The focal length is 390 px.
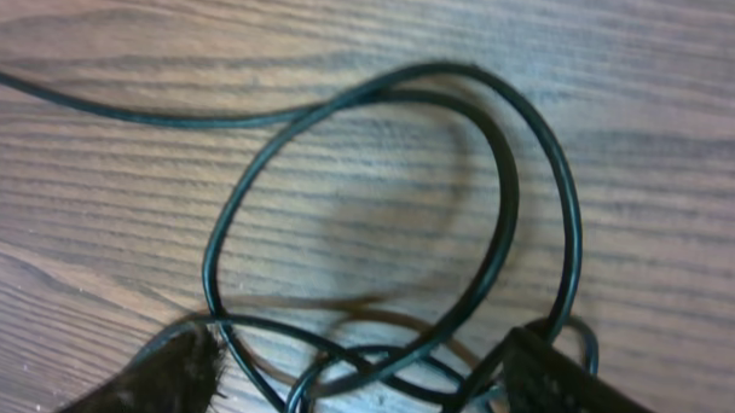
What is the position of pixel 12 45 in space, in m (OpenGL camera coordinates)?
(-0.158, 0.072, -0.171)

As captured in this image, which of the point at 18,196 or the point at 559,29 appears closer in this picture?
the point at 559,29

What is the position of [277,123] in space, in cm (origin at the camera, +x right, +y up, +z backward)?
(-3.7, 3.4, -15.9)

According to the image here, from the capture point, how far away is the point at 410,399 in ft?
0.560

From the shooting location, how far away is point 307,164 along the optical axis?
16.0 centimetres

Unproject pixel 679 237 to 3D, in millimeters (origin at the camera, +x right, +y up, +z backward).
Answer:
(115, -11, -144)

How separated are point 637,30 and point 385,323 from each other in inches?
5.66

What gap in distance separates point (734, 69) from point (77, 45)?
25.3 cm

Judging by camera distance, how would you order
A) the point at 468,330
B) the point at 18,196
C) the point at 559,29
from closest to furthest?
the point at 559,29
the point at 468,330
the point at 18,196

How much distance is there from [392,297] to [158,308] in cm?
11.0

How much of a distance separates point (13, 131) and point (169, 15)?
95 millimetres

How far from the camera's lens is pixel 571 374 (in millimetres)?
69

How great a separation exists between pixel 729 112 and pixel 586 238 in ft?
0.206

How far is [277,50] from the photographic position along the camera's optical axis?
0.154m

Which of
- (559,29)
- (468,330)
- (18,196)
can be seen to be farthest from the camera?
(18,196)

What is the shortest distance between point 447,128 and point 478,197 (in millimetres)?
29

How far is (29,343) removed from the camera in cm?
19.8

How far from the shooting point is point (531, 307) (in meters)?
0.156

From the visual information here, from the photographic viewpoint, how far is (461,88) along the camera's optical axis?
0.147 m

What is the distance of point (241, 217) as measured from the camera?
16.8 centimetres

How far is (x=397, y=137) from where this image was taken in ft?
0.502

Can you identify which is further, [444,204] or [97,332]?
[97,332]

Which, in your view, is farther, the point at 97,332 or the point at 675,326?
the point at 97,332
